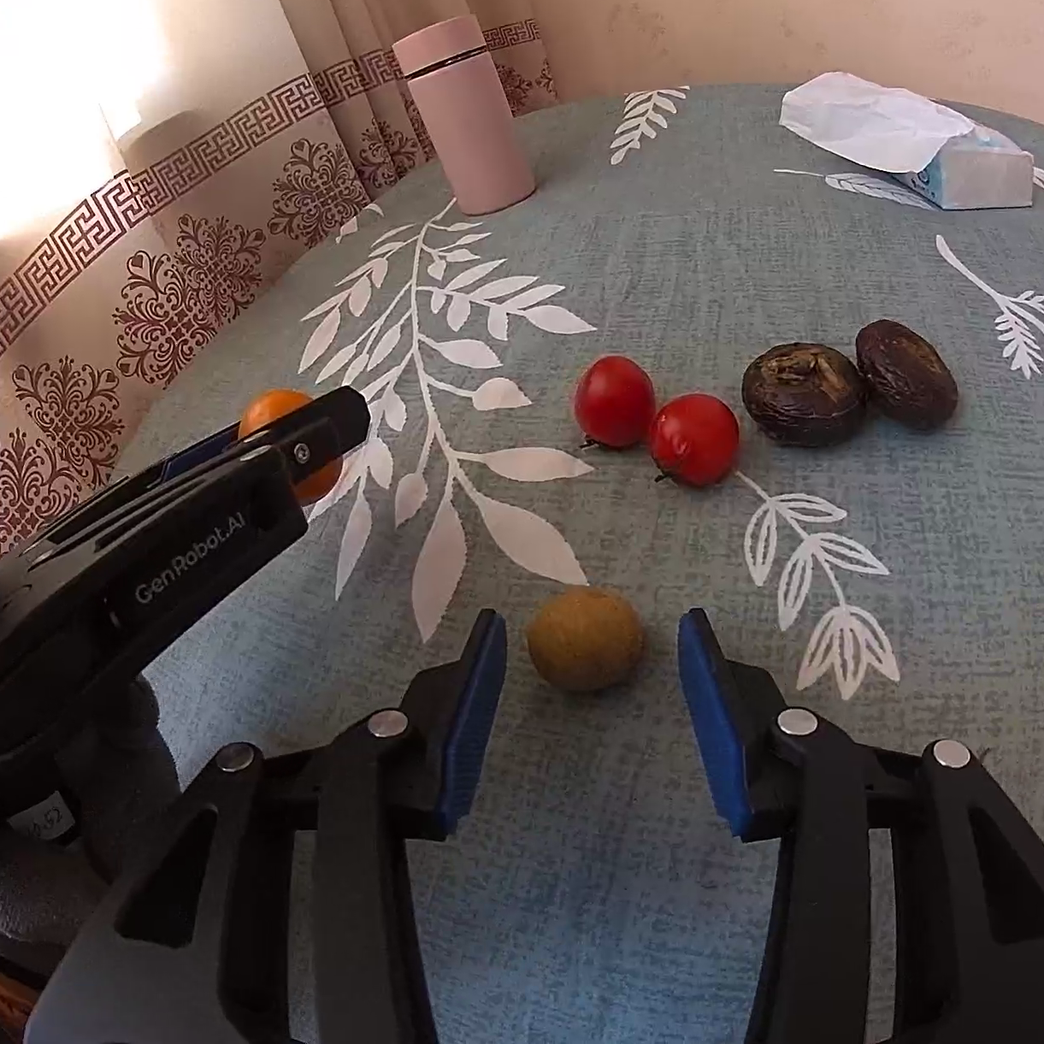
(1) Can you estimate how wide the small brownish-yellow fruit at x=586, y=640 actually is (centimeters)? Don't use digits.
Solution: three centimetres
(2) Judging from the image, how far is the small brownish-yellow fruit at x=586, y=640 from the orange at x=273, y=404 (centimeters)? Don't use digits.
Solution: twelve centimetres
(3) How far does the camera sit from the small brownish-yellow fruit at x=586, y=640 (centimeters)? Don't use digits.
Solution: twelve centimetres
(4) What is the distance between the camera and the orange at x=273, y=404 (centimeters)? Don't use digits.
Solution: fourteen centimetres
